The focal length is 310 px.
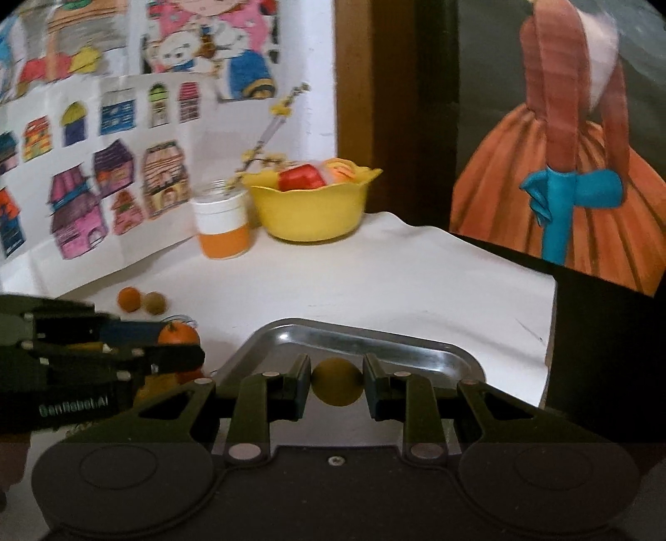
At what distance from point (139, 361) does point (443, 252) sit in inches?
16.41

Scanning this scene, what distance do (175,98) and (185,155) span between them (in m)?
0.090

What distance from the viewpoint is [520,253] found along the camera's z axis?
64.6 cm

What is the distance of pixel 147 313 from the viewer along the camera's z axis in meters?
0.323

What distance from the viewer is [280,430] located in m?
0.202

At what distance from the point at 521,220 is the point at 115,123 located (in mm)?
777

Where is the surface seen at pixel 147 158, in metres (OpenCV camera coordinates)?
(-0.251, -0.172, 0.336)

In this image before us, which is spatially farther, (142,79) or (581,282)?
(581,282)

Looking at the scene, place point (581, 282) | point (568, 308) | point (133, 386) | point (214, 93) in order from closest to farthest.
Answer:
1. point (133, 386)
2. point (214, 93)
3. point (581, 282)
4. point (568, 308)

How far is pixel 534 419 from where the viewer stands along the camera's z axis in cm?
6.0

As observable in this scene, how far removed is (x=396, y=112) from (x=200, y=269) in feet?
1.552

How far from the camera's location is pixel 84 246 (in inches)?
11.71

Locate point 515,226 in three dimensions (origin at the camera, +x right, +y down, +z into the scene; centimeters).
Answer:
(41.4, -14.1, 62.5)

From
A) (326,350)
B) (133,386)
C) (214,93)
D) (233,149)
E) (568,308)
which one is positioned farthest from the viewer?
(568,308)

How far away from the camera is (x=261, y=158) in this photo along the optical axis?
0.411m

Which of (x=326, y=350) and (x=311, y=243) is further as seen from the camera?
(x=311, y=243)

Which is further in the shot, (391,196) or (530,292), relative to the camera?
(391,196)

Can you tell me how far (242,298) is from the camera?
35.4cm

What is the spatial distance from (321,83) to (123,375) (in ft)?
1.947

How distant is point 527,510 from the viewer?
0.034 m

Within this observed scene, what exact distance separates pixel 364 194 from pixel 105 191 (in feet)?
1.196

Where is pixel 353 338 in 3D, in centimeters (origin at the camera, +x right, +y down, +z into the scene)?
(1.5, 4.5, 26.8)

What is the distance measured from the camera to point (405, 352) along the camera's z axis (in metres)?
0.251
